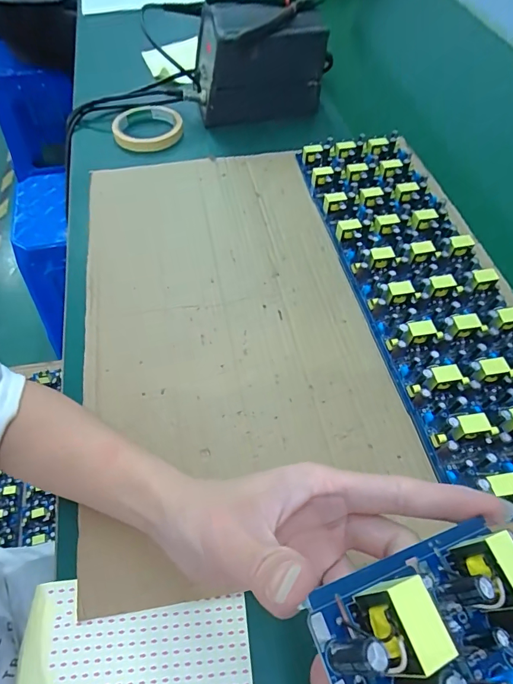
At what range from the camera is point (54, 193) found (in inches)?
37.42

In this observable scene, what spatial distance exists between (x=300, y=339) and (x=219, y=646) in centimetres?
25.3

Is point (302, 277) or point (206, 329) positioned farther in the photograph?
point (302, 277)

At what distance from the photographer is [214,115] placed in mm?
584

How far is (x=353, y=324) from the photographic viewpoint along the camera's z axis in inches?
15.16

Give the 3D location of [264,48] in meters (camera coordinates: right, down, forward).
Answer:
(0.006, -0.344, 0.535)

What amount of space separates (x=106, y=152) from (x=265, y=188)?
0.740 feet

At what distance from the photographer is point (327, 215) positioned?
47.6cm

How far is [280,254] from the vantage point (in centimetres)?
44.1

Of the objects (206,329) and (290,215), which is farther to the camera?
(290,215)

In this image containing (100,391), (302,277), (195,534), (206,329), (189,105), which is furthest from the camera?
(189,105)

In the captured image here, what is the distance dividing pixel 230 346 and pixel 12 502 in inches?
23.30

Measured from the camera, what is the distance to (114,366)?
346 mm

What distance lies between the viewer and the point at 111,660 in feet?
0.694

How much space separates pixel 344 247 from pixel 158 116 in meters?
0.366

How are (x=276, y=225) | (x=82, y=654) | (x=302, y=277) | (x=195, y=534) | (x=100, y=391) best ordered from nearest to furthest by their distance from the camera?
(x=195, y=534) → (x=82, y=654) → (x=100, y=391) → (x=302, y=277) → (x=276, y=225)

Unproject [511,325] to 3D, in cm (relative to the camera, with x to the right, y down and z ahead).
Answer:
(22.4, -1.0, 36.8)

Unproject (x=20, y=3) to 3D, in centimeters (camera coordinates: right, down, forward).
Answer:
(-69.5, -96.9, 127.6)

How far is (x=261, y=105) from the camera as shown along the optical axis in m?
0.588

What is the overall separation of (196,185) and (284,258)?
0.552 ft

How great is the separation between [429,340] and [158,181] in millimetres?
381

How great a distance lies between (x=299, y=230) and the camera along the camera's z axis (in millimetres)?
462
